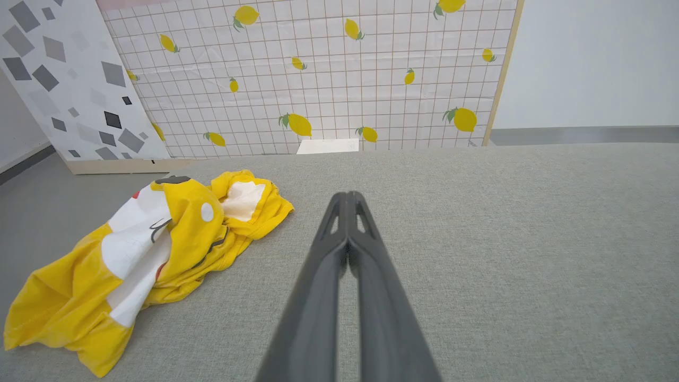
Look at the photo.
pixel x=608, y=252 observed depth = 0.24m
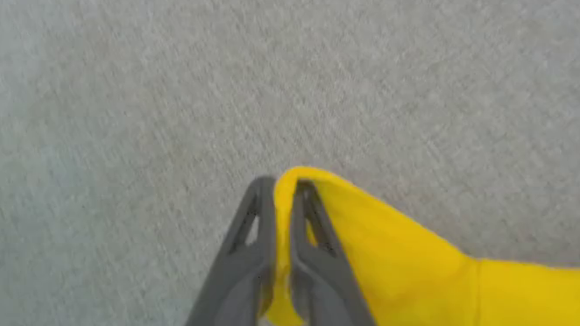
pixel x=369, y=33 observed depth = 0.16m
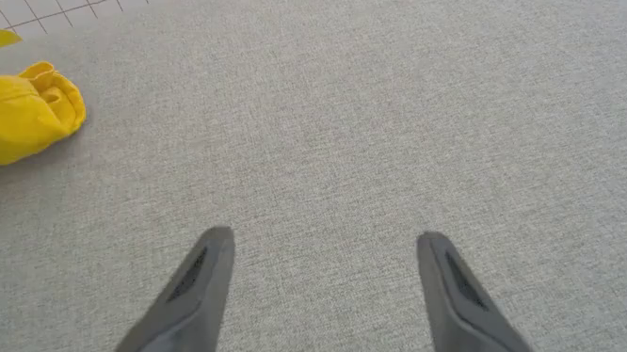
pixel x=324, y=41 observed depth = 0.30m
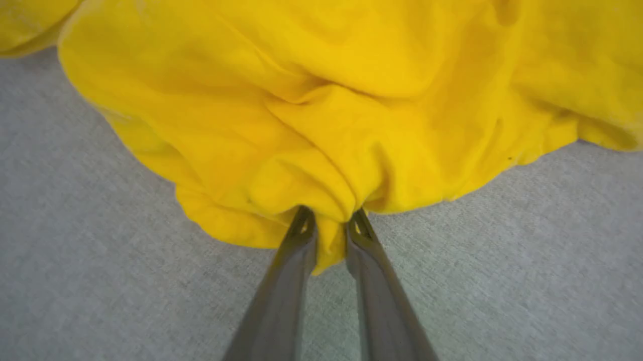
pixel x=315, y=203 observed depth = 0.08m
